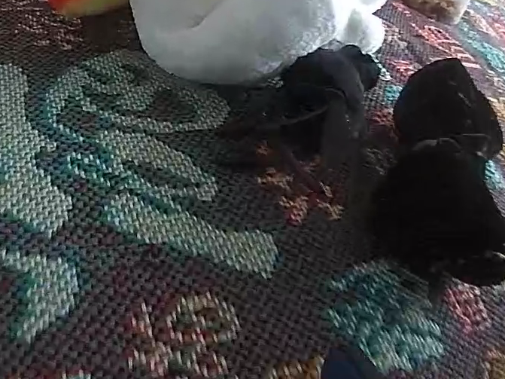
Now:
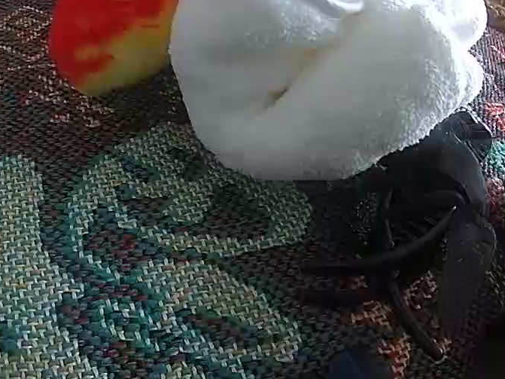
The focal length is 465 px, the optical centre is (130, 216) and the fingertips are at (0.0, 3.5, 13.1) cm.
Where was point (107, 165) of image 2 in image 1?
[76, 72]
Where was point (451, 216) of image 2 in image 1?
[330, 105]
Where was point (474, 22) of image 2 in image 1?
out of view
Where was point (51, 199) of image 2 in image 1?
[33, 91]
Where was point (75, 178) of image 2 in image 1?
[52, 79]
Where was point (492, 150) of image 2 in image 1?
[392, 90]
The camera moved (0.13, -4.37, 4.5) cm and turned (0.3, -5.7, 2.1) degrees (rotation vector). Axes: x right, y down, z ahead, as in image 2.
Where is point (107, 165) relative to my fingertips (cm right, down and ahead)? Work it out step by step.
In image 1: (76, 72)
Lens distortion: too large to triangulate
Depth by eye ≈ 15.0 cm
Right of the camera = (x - centre x) * depth / focal length = (107 - 130) * 15.0 / 465 = -0.7 cm
Down from the camera = (y - centre y) * depth / focal length = (165 - 216) * 15.0 / 465 = -1.6 cm
Offset = (right, down, depth) - fingertips = (-0.7, -1.6, 15.0) - (0.0, 3.5, 13.1) = (-0.7, -5.1, 1.9) cm
Would the fingertips close on that exact spot? no
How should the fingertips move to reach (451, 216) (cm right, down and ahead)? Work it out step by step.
In image 1: (330, 105)
Lens distortion: too large to triangulate
Depth by eye ≈ 10.3 cm
Right of the camera ≈ 8.6 cm
Down from the camera ≈ 0.0 cm
Offset = (right, down, depth) - fingertips = (8.6, 0.0, 10.3) - (0.0, 3.5, 13.1) = (8.6, -3.5, -2.8) cm
Would the fingertips close on that exact spot? no
